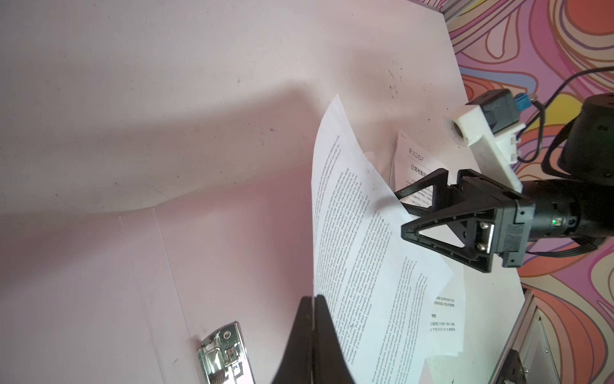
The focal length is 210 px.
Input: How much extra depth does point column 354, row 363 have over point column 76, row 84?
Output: 68 millimeters.
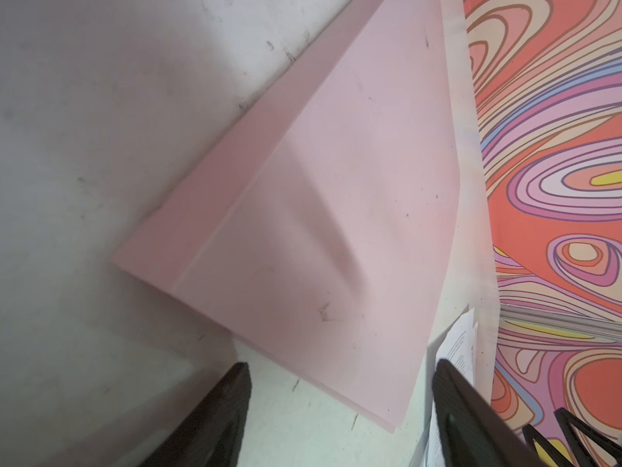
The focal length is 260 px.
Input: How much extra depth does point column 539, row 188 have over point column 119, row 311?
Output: 422 millimeters.
